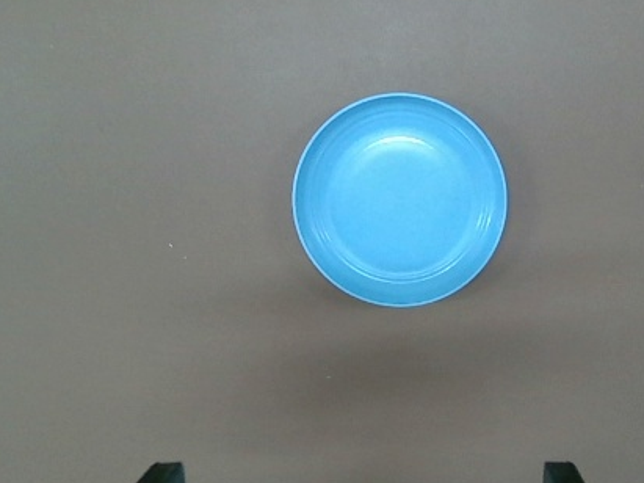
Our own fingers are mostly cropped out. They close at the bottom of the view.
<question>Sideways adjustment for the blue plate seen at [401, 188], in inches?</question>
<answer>Looks like 0.3 inches to the right.</answer>
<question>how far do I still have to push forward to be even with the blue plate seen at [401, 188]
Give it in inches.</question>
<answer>About 16.5 inches, forward only.</answer>
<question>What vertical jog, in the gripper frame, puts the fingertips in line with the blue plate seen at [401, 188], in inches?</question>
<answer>Move the gripper 3.2 inches up.</answer>
